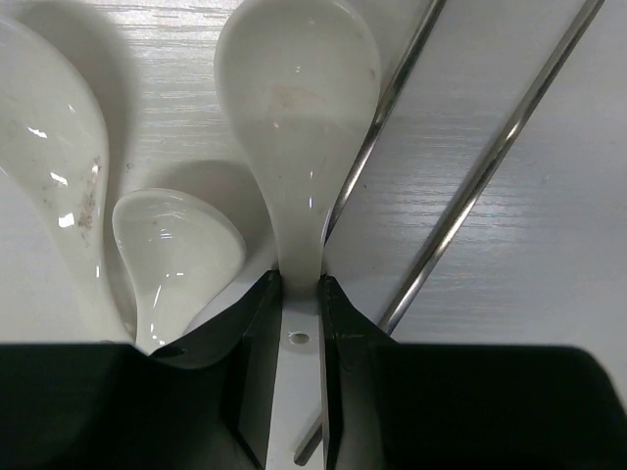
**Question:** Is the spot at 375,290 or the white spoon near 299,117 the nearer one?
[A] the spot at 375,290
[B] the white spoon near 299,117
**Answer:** [B] the white spoon near 299,117

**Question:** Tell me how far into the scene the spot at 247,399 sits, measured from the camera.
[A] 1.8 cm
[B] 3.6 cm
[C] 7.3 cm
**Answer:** [C] 7.3 cm

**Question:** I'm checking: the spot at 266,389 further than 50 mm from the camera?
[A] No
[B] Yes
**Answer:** [B] Yes

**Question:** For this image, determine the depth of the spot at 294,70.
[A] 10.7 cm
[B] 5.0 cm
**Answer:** [A] 10.7 cm

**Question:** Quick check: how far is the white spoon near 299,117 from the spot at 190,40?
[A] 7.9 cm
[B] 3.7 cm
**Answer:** [B] 3.7 cm

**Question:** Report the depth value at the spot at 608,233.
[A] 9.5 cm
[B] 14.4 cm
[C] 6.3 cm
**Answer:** [B] 14.4 cm

